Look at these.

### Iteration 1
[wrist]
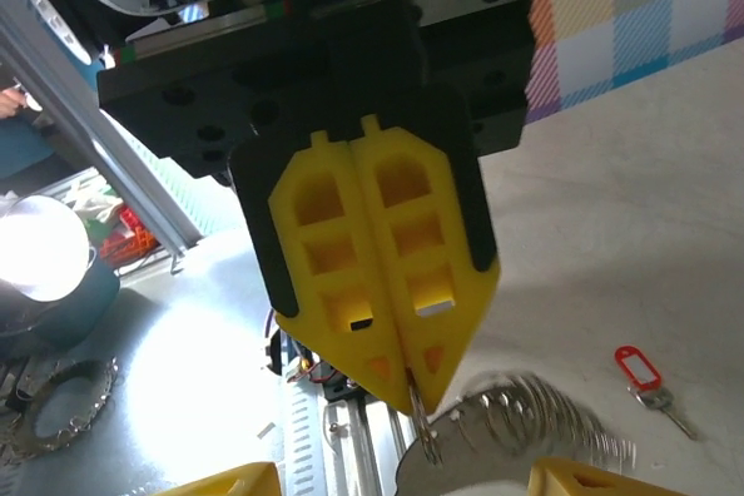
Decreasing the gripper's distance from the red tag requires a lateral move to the right.

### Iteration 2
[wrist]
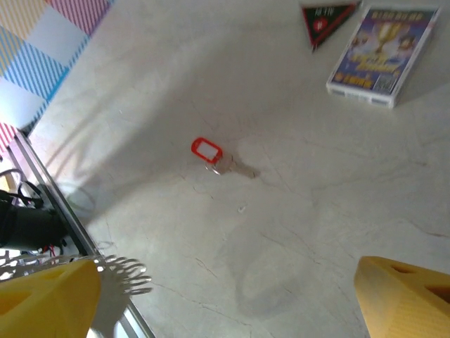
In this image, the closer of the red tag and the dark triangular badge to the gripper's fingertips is the red tag.
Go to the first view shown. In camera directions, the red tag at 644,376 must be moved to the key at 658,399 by 0.1 inches to the right, 0.7 inches down and 0.6 inches back.
